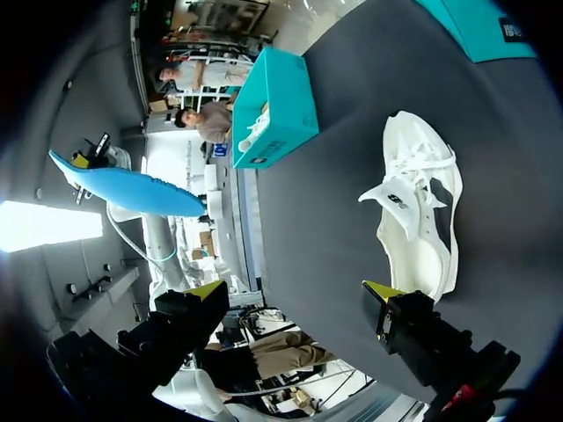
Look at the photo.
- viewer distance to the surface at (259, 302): 2094 mm
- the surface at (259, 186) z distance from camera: 842 mm
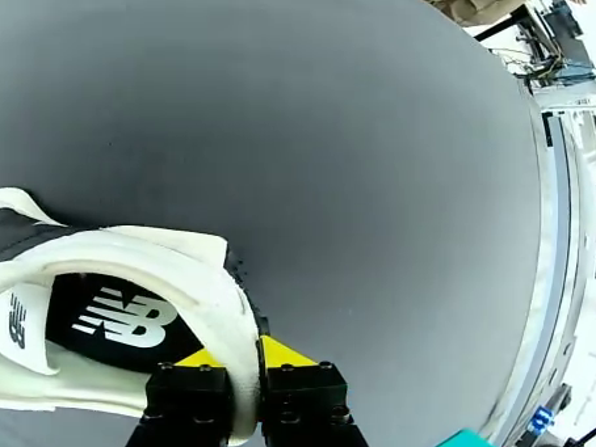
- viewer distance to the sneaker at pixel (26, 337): 63 mm
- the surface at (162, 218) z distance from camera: 163 mm
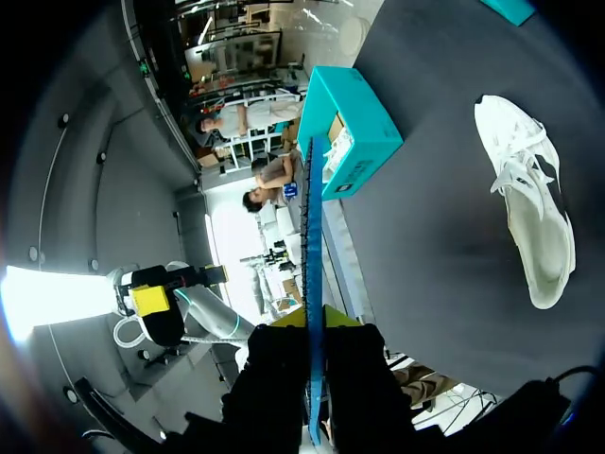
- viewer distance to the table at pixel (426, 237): 424 mm
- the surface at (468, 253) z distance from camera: 309 mm
